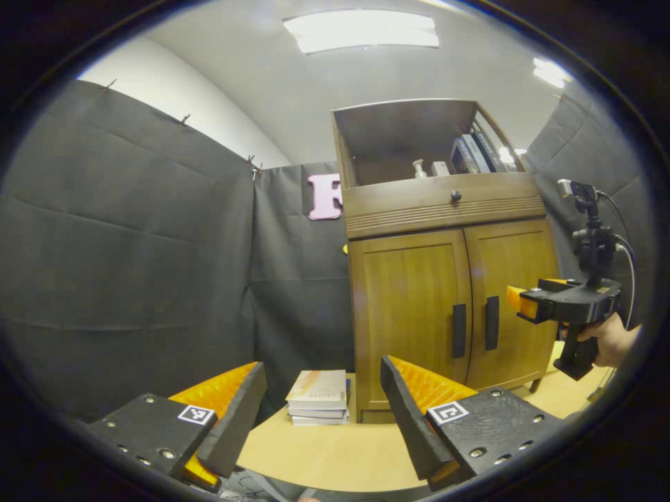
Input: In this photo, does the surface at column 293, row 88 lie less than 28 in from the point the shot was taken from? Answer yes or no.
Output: No
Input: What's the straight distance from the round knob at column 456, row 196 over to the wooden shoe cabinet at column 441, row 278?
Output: About 9 in
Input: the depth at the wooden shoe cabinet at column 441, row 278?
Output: About 17 in
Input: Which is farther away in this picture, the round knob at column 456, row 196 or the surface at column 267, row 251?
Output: The surface at column 267, row 251
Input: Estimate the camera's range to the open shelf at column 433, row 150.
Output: About 32 in
